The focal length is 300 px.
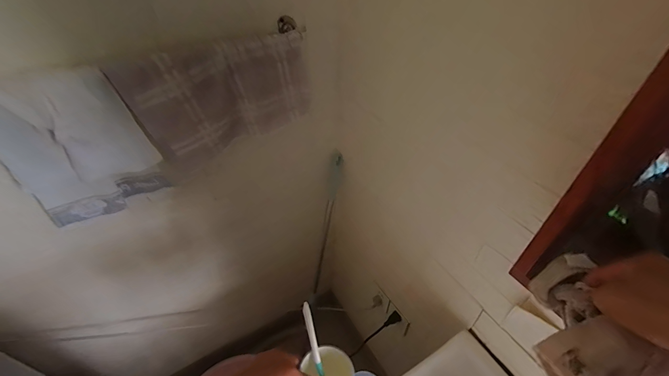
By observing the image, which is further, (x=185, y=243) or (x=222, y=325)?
(x=222, y=325)

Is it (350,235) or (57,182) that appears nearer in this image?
(57,182)

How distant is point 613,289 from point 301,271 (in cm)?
90.9

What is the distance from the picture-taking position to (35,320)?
686 mm

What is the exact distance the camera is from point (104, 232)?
25.69 inches

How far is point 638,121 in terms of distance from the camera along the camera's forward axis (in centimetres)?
23.6

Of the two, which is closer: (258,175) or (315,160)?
(258,175)

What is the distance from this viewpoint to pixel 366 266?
39.44 inches

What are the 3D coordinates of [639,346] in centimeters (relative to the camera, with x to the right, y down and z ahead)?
(24.3, 12.7, 24.2)

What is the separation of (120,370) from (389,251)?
860 mm

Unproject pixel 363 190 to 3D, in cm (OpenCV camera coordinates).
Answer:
(9.1, 0.8, 94.5)

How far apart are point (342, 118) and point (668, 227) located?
2.084 feet

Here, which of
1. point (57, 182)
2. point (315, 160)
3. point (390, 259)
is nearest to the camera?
point (57, 182)

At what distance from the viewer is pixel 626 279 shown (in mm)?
256

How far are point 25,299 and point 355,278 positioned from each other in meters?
0.83

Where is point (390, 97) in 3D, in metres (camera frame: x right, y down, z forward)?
(0.148, -0.241, 0.803)

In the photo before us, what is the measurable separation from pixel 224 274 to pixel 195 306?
0.462 feet

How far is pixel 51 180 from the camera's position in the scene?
0.49 metres

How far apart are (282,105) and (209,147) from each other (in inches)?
6.84

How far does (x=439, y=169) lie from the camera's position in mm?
873

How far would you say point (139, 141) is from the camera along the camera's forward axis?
51.6cm

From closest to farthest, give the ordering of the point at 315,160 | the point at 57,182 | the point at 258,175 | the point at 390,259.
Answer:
the point at 57,182 → the point at 258,175 → the point at 315,160 → the point at 390,259

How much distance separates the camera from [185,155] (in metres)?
0.60
